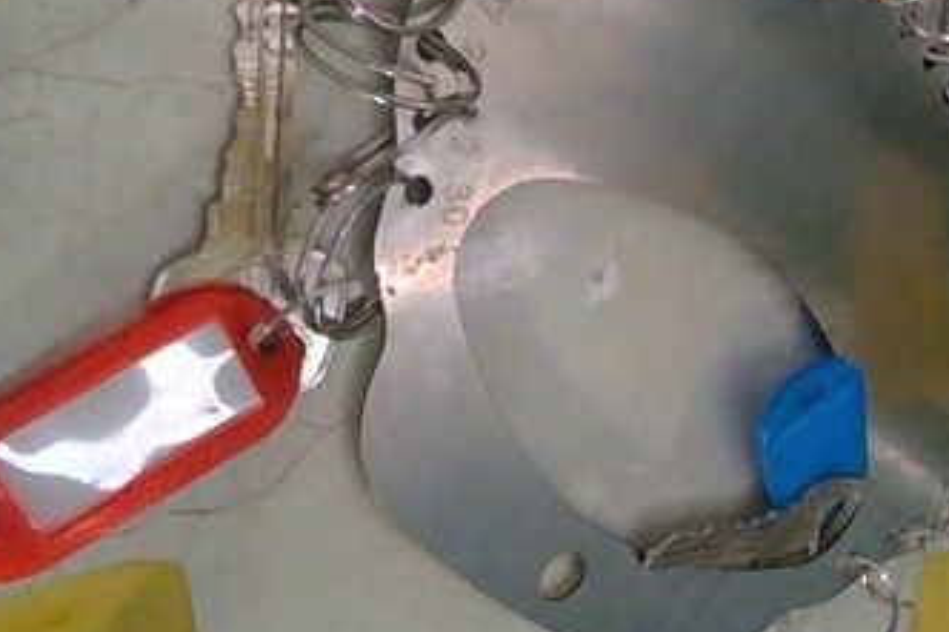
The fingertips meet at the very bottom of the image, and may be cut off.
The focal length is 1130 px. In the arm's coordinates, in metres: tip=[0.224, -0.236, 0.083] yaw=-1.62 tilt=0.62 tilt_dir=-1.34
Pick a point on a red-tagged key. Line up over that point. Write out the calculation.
Red-tagged key: at (110, 430)
Going straight down, the gripper lands at: (268, 353)
Error right in the image ≈ -0.020 m
Error up in the image ≈ -0.006 m
Image right, in the arm's axes = (cos(yaw), sin(yaw)) = (cos(-1.62), sin(-1.62)) = (-0.049, -0.999)
Image up, in the arm's axes = (-sin(yaw), cos(yaw)) = (0.999, -0.049)
Move = error right · image right + error up · image up = -0.020 · (-0.049, -0.999) + (-0.006) · (0.999, -0.049) = (-0.005, 0.020) m
Target = tip + move = (0.224, -0.236) + (-0.005, 0.020) = (0.219, -0.216) m
Distance to move = √((-0.005)² + 0.020²) = 0.021 m
Already lined up (within 0.02 m)? 0.021 ≥ 0.02, so no
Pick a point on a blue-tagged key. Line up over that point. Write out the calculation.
Blue-tagged key: at (816, 421)
Going straight down, the gripper lands at: (268, 353)
Error right in the image ≈ 0.099 m
Error up in the image ≈ -0.038 m
Image right, in the arm's axes = (cos(yaw), sin(yaw)) = (cos(-1.62), sin(-1.62)) = (-0.049, -0.999)
Image up, in the arm's axes = (-sin(yaw), cos(yaw)) = (0.999, -0.049)
Move = error right · image right + error up · image up = 0.099 · (-0.049, -0.999) + (-0.038) · (0.999, -0.049) = (-0.043, -0.097) m
Target = tip + move = (0.224, -0.236) + (-0.043, -0.097) = (0.181, -0.333) m
Distance to move = √((-0.043)² + (-0.097)²) = 0.106 m
Already lined up (within 0.02 m)? 0.106 ≥ 0.02, so no
